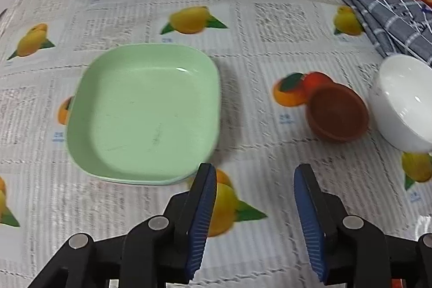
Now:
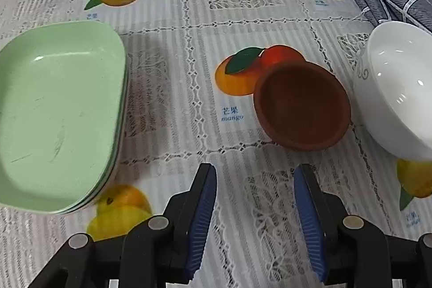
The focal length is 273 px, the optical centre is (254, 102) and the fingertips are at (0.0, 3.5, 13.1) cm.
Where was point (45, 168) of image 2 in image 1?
[144, 155]
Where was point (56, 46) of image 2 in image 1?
[148, 61]
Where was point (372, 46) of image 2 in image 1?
[382, 72]
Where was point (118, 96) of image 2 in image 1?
[218, 101]
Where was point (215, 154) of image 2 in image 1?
[277, 146]
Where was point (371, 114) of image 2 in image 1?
[382, 121]
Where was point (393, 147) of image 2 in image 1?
[399, 144]
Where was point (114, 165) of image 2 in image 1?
[211, 152]
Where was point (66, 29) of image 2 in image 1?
[160, 49]
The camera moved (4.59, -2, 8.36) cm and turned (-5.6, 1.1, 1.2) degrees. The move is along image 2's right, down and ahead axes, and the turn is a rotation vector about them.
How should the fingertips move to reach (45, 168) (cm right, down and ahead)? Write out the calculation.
Same point in image 1: (144, 155)
Lens distortion: too large to triangulate
Depth by eye ~ 14.8 cm
Right of the camera ~ -14.9 cm
Down from the camera ~ 4.7 cm
Offset = (right, down, depth) - fingertips = (-14.9, 4.7, 14.8) - (0.0, 3.5, 13.1) = (-14.9, 1.2, 1.7) cm
Between the fingers? no
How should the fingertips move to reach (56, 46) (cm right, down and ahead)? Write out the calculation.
Same point in image 1: (148, 61)
Lens distortion: too large to triangulate
Depth by eye ~ 18.0 cm
Right of the camera ~ -16.5 cm
Down from the camera ~ -4.7 cm
Offset = (right, down, depth) - fingertips = (-16.5, -4.7, 18.0) - (0.0, 3.5, 13.1) = (-16.5, -8.2, 4.9) cm
Between the fingers? no
